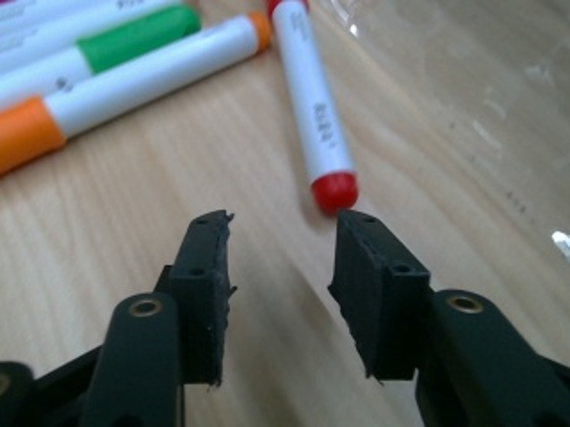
How far is point (515, 123) from where the picture was taken in mm? Answer in JSON.
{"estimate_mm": 163}
What depth does the camera see point (227, 38) at in mm? Answer in JSON.
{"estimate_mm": 146}
Please compute the straight-line distance between point (118, 264) and point (227, 38). Report lengths in mm. Answer in JSON.
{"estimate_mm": 93}
Point (118, 264) — depth in mm? Answer in JSON.
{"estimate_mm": 114}
Which is nearer in depth, point (321, 209) or point (227, 342)? Answer in JSON.
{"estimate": "point (227, 342)"}
For this image, determine the depth of point (521, 314). Report lengths in mm. Answer in JSON.
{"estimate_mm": 128}
Distance between point (227, 342) and point (521, 314) please
Report lengths in mm. Answer in JSON.
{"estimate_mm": 92}
